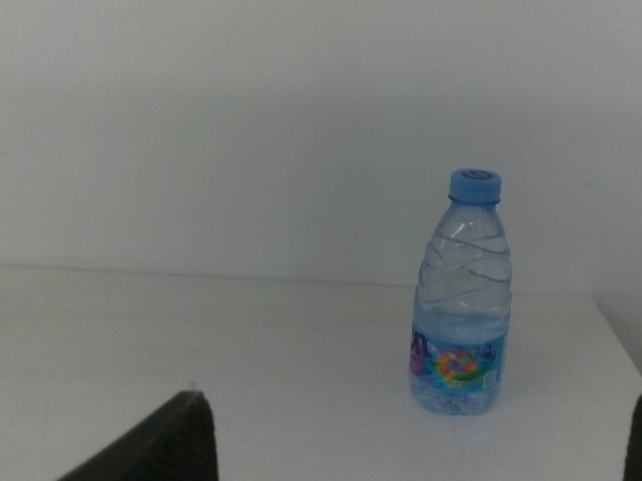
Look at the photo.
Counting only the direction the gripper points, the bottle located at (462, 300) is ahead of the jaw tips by 30 centimeters.
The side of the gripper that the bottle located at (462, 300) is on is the right.
